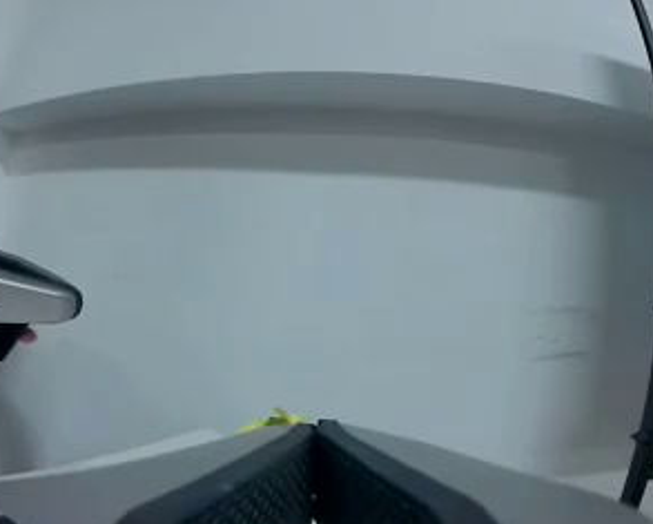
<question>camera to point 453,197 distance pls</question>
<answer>I'd say 71.6 centimeters.</answer>
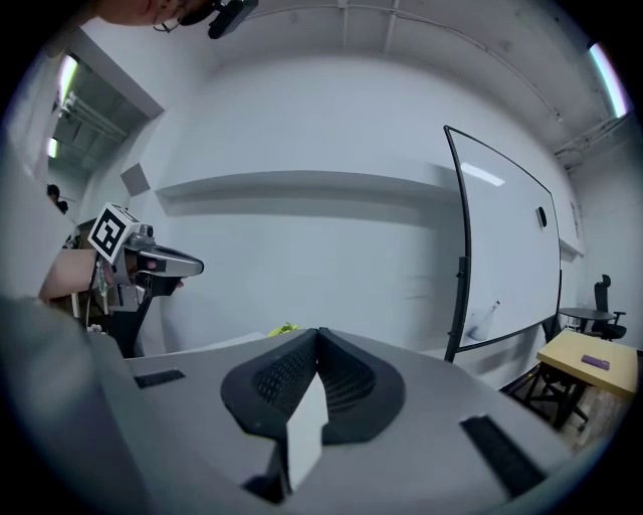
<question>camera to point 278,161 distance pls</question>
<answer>I'd say 62.0 centimeters.</answer>
